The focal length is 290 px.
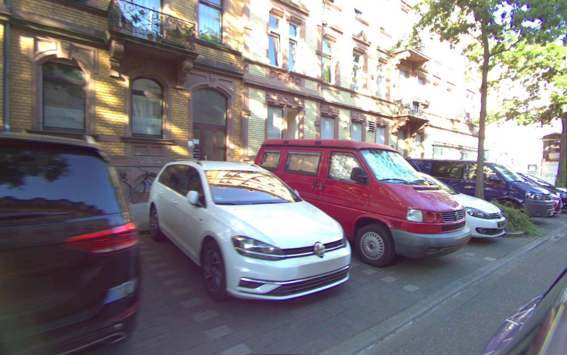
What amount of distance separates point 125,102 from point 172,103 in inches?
55.1

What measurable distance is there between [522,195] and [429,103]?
13445mm

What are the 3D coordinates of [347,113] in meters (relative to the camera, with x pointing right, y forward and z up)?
(3.56, 15.43, 3.07)

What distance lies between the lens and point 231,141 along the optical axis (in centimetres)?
1117

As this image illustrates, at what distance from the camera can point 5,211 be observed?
59.0 inches

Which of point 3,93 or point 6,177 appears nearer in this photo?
point 6,177

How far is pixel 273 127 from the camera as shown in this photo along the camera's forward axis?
1251 centimetres

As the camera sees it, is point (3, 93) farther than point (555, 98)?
No

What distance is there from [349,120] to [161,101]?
31.2ft

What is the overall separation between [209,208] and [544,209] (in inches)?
401

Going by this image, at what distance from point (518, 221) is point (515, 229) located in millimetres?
529

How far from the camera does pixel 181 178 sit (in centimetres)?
461

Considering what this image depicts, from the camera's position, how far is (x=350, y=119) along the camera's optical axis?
1556 centimetres

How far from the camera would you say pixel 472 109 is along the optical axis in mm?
25393

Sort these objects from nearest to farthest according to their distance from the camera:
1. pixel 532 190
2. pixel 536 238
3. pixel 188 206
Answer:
pixel 188 206
pixel 536 238
pixel 532 190

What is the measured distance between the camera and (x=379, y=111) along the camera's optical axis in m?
16.9

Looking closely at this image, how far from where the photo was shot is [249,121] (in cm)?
1152

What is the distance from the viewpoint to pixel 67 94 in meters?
12.5

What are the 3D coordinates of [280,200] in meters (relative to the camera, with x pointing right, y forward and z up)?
(0.02, 4.01, -0.34)

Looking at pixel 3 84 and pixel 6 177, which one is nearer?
pixel 6 177

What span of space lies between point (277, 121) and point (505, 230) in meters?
8.65

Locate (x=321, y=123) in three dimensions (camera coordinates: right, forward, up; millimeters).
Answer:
(2070, 14543, 2408)

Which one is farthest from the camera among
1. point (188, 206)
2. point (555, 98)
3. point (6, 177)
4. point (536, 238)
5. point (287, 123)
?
point (555, 98)
